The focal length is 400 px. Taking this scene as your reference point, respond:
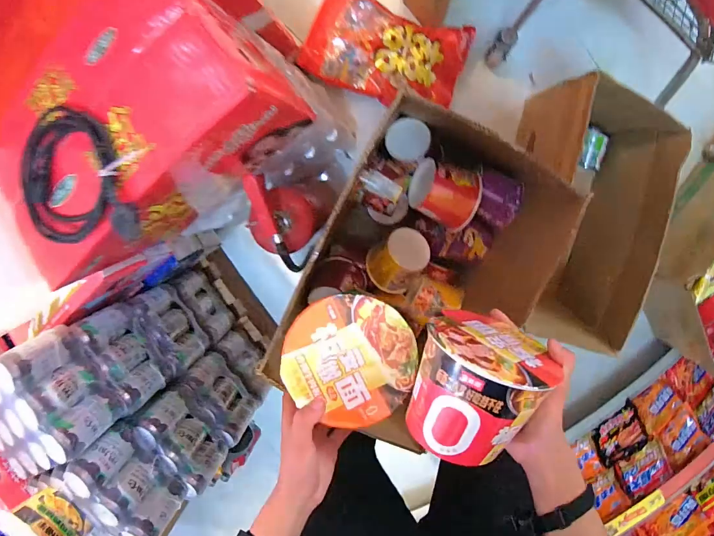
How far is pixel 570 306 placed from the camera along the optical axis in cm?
100.8

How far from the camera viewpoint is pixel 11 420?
0.426 m

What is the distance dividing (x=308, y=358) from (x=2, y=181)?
453mm

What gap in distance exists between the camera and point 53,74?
0.320 meters

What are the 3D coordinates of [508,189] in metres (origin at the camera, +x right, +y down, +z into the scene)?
(0.340, -0.171, 0.835)

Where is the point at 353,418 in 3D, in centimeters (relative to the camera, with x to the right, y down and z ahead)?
(-0.2, 16.3, 41.3)

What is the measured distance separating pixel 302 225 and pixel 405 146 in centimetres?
30.6

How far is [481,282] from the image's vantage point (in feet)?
2.824

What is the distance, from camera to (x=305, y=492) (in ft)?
1.273

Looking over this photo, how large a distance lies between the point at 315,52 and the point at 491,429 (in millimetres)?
874

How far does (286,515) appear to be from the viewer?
1.190 feet

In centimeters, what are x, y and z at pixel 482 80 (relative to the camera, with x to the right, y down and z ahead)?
(47.2, -67.3, 129.8)

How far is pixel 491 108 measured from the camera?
4.263ft

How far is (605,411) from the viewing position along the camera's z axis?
1.034 m

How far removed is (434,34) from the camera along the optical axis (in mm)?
852
